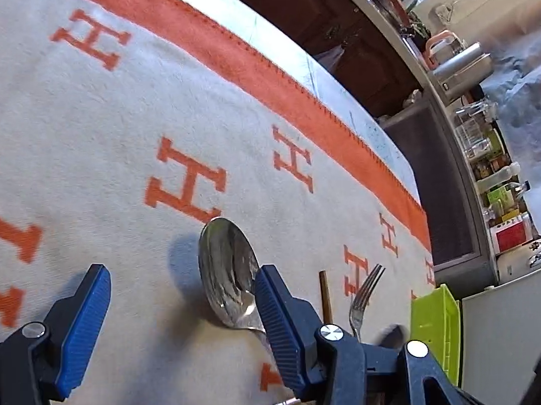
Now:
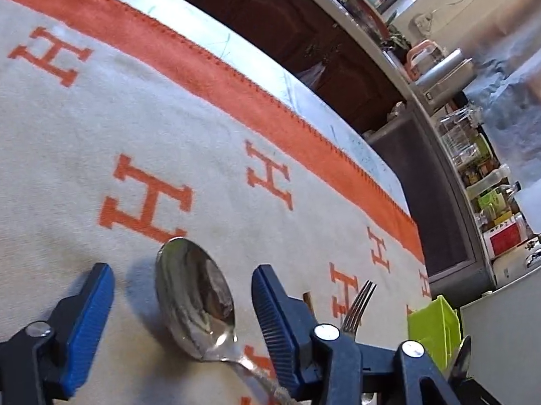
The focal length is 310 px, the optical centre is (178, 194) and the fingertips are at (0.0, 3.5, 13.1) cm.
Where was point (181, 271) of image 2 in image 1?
[221, 247]
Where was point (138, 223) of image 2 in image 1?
[179, 202]
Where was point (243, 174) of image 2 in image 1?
[270, 158]
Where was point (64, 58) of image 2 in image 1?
[105, 42]
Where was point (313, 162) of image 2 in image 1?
[333, 148]
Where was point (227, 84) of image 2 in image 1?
[256, 69]
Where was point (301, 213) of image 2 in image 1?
[321, 197]
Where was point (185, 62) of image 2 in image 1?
[217, 47]
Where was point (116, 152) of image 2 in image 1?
[158, 134]
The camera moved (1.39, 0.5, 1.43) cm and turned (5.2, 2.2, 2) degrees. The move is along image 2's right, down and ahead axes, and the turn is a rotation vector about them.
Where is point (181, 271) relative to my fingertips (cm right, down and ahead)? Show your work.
Same point in image 1: (221, 247)
Lens distortion: small
Without the rotation = (221, 247) rotated by (-5.2, -2.2, -2) degrees = (212, 275)
Shift in x = 212 − 181 = 31 px
Pixels from centre = 212 − 178 = 34 px
Depth = (focal length × move right − pixels from centre × move ahead) / shift = (310 × 1.39 − 34 × 1.43) / 31 = (430.9 − 48.62) / 31 = 382.28 / 31 = 12.3 cm
Right of the camera = (x − centre x) × depth / focal length = (181 − 178) × 12.3 / 310 = 0.1 cm
Down from the camera = (y − centre y) × depth / focal length = (271 − 194) × 12.3 / 310 = 3.1 cm
Offset = (right, down, depth) − fingertips = (0.1, 3.1, 12.3) − (0.0, 3.5, 13.1) = (0.1, -0.4, -0.8) cm
Between the fingers? yes
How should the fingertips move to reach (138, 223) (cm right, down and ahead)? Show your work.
Same point in image 1: (179, 202)
Lens distortion: small
Without the rotation = (179, 202) rotated by (-5.2, -2.2, -2) degrees = (168, 230)
Shift in x = 168 − 138 = 30 px
Pixels from centre = 168 − 178 = -10 px
Depth = (focal length × move right − pixels from centre × move ahead) / shift = (310 × 1.39 − (-10) × 1.43) / 30 = (430.9 − (-14.3)) / 30 = 445.2 / 30 = 14.8 cm
Right of the camera = (x − centre x) × depth / focal length = (138 − 178) × 14.8 / 310 = -1.9 cm
Down from the camera = (y − centre y) × depth / focal length = (223 − 194) × 14.8 / 310 = 1.4 cm
Offset = (right, down, depth) − fingertips = (-1.9, 1.4, 14.8) − (0.0, 3.5, 13.1) = (-1.9, -2.1, 1.7) cm
Between the fingers? no
